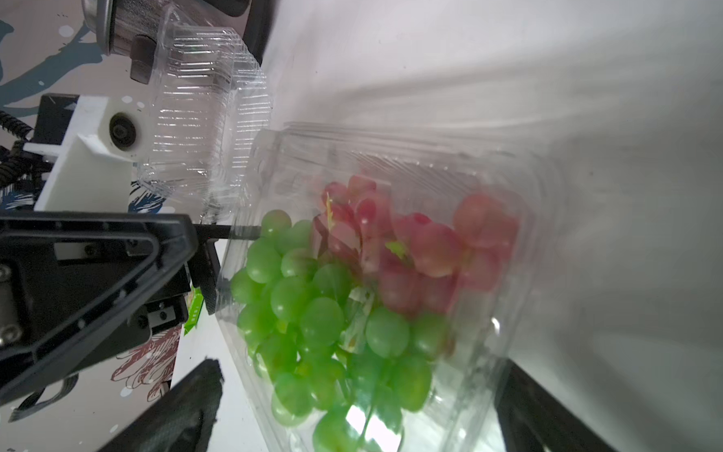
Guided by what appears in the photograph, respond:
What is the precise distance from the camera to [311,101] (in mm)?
269

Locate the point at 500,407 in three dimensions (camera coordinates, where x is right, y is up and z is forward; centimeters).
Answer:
(4.6, -5.5, 9.3)

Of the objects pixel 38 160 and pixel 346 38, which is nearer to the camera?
pixel 38 160

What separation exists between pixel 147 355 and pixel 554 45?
0.779 m

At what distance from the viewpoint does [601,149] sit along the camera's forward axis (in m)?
0.103

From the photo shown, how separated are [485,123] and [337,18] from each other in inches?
7.80

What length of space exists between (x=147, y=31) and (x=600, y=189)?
46.1 cm

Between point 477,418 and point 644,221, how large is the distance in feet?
0.296

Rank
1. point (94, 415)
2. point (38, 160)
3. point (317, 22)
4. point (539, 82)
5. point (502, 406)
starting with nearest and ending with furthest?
1. point (502, 406)
2. point (539, 82)
3. point (38, 160)
4. point (317, 22)
5. point (94, 415)

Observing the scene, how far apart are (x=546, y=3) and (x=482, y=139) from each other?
6.0 cm

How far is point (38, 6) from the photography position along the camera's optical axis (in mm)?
413

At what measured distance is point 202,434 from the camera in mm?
86

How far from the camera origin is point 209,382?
8.9 centimetres

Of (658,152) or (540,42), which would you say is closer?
(658,152)

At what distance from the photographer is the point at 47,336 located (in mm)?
94

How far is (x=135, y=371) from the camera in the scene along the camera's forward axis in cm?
56.8

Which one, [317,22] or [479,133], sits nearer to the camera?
[479,133]

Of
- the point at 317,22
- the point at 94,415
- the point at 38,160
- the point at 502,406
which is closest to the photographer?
the point at 502,406

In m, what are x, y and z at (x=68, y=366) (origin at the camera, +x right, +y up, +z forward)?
(-0.111, -0.049, 0.103)

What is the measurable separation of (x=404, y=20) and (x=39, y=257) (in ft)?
0.748

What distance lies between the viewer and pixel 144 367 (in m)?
0.578

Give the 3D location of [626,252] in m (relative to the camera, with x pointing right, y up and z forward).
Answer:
(0.090, -0.008, 0.096)

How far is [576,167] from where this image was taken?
0.354ft
